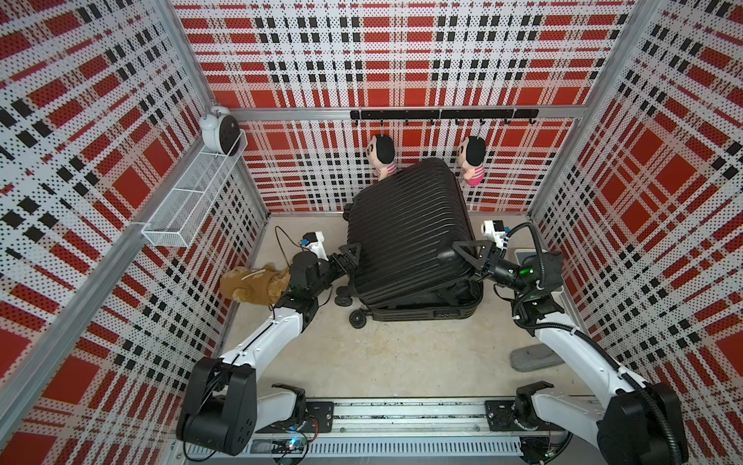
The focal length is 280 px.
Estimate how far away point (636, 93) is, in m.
0.764
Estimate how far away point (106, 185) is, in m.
0.577
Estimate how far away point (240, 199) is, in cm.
110.2
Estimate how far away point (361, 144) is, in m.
1.034
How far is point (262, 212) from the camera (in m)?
1.238
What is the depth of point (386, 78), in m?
0.850
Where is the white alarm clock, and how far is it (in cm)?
(221, 132), 80.8 cm
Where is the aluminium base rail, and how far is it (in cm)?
(351, 432), 73.9 cm
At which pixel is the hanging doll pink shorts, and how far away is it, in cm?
(471, 150), 97.3 cm
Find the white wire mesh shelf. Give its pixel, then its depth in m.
(180, 217), 0.704 m
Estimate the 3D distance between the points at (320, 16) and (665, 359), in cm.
121.2
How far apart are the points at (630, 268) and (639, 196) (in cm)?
19.7
